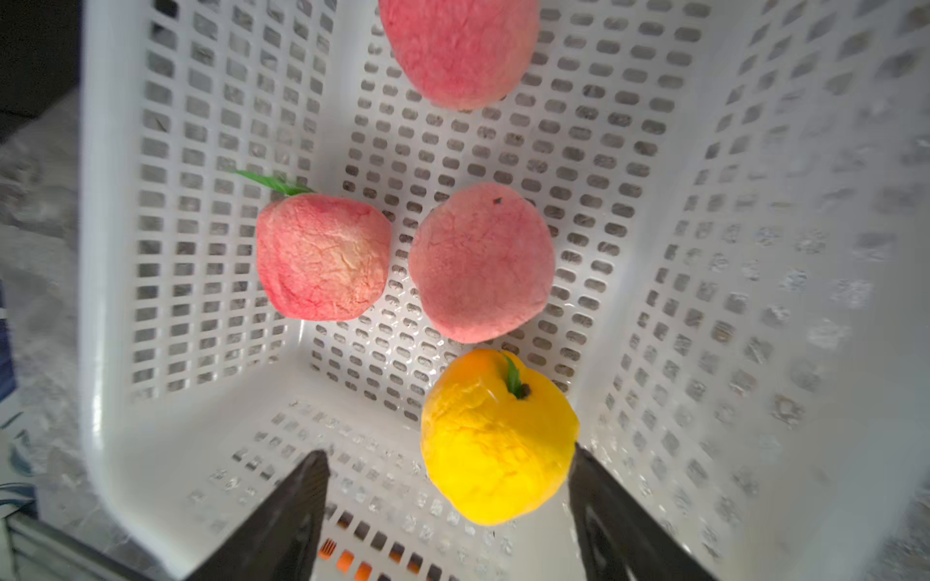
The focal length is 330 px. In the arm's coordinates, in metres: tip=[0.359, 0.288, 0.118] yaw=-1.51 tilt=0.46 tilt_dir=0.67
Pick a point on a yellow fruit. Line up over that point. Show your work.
Yellow fruit: at (498, 437)
Spot straight below the gripper: (482, 402)
Gap right in the picture ≈ 0.007 m
Gap up in the picture ≈ -0.012 m
Picture right, in the arm's axes = (cos(yaw), sin(yaw)) = (cos(-1.51), sin(-1.51)) = (0.061, -0.998)
Picture up, in the arm's axes = (-sin(yaw), cos(yaw)) = (0.998, 0.061)
Move = gap right · picture right + gap up · picture up = 0.007 · (0.061, -0.998) + (-0.012) · (0.998, 0.061) = (-0.012, -0.008) m
Goal = tip + move = (0.359, 0.288) + (-0.012, -0.008) = (0.347, 0.280) m
Length of the move = √((-0.012)² + (-0.008)²) = 0.014 m
Lined up before moving (within 0.02 m)? 0.014 < 0.02, so yes
